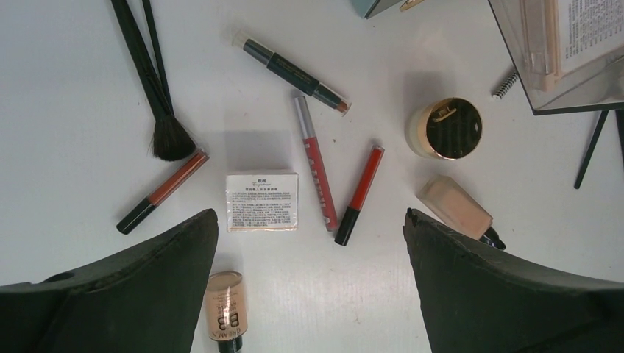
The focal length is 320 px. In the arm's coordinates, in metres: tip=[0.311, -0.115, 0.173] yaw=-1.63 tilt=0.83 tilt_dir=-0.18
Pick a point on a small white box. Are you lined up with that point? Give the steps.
Small white box: pixel (260, 193)
Where the gripper would land if it went straight down: (294, 191)
Error right in the image: about -0.027 m
Error up in the image: about -0.001 m
Image right, in the arm's axes = (cos(yaw), sin(yaw)) = (cos(-1.63), sin(-1.63)) = (-0.059, -0.998)
Image up, in the arm's axes = (-sin(yaw), cos(yaw)) = (0.998, -0.059)
Move = error right * image right + error up * image up = -0.027 * (-0.059, -0.998) + (-0.001) * (0.998, -0.059) = (0.001, 0.027) m
Target = tip + move = (0.311, -0.115) + (0.001, 0.027) = (0.312, -0.088) m
Length of the move = sqrt(0.001^2 + 0.027^2) = 0.027 m
Lined up (within 0.02 m)? 0.027 >= 0.02, so no
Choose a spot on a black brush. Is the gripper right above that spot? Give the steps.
Black brush: pixel (174, 146)
Where the gripper would land if it went straight down: (294, 191)
Error right in the image: about -0.103 m
Error up in the image: about 0.038 m
Image right, in the arm's axes = (cos(yaw), sin(yaw)) = (cos(-1.63), sin(-1.63)) = (-0.059, -0.998)
Image up, in the arm's axes = (-sin(yaw), cos(yaw)) = (0.998, -0.059)
Move = error right * image right + error up * image up = -0.103 * (-0.059, -0.998) + 0.038 * (0.998, -0.059) = (0.044, 0.101) m
Target = tip + move = (0.311, -0.115) + (0.044, 0.101) = (0.355, -0.014) m
Length of the move = sqrt(0.044^2 + 0.101^2) = 0.110 m
Lined up (within 0.02 m)? 0.110 >= 0.02, so no
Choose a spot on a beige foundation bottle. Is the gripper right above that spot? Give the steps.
Beige foundation bottle: pixel (224, 298)
Where the gripper would land if it went straight down: (294, 191)
Error right in the image: about -0.061 m
Error up in the image: about -0.096 m
Image right, in the arm's axes = (cos(yaw), sin(yaw)) = (cos(-1.63), sin(-1.63)) = (-0.059, -0.998)
Image up, in the arm's axes = (-sin(yaw), cos(yaw)) = (0.998, -0.059)
Move = error right * image right + error up * image up = -0.061 * (-0.059, -0.998) + (-0.096) * (0.998, -0.059) = (-0.092, 0.067) m
Target = tip + move = (0.311, -0.115) + (-0.092, 0.067) = (0.219, -0.048) m
Length of the move = sqrt((-0.092)^2 + 0.067^2) = 0.114 m
Lined up (within 0.02 m)? 0.114 >= 0.02, so no
